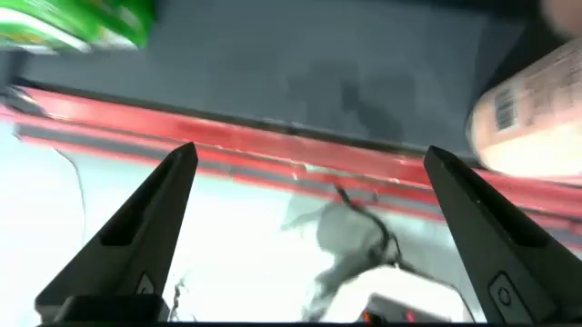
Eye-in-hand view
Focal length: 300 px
please estimate depth for the red shelf lip at (273, 150)
(in cm)
Answer:
27.5 centimeters.
Where along the depth axis is the point at (401, 34), counting from the camera, in cm?
Answer:
26.6 centimeters.
Find the distance between the point at (276, 157) and the camera. (in cm)
Answer:
27.7 centimeters.
Check: the point at (336, 152) nearer than 41 centimeters to camera?
Answer:
Yep.
depth of the point at (308, 40)
(in cm)
Answer:
27.1 centimeters.
Checking: how far is the point at (308, 40) from the red shelf lip at (273, 150), in cm?
Answer:
10.5 centimeters.
Please report the distance between the lens and the point at (148, 111). (in cm)
Answer:
28.0 centimeters.
What's the camera's distance to the point at (262, 101), in cm?
Answer:
26.8 centimeters.
